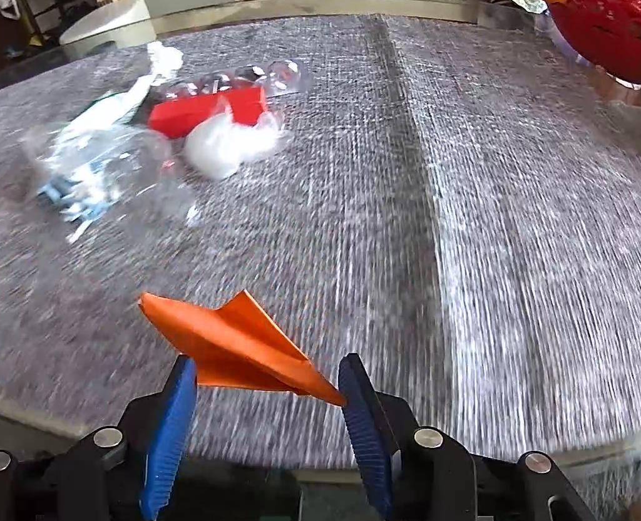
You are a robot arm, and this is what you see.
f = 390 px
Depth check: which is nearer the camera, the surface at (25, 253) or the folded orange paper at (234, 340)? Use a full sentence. Between the surface at (25, 253) and the folded orange paper at (234, 340), the one more in the foreground is the folded orange paper at (234, 340).
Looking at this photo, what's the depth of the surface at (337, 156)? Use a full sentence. The distance between the lens and the surface at (337, 156) is 221 millimeters.
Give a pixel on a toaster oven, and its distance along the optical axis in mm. I can't tell, because I don't see any toaster oven.
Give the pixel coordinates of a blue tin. I don't see the blue tin anywhere in the frame.
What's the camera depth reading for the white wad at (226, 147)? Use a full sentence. The distance from the camera to the white wad at (226, 147) is 190 millimeters.
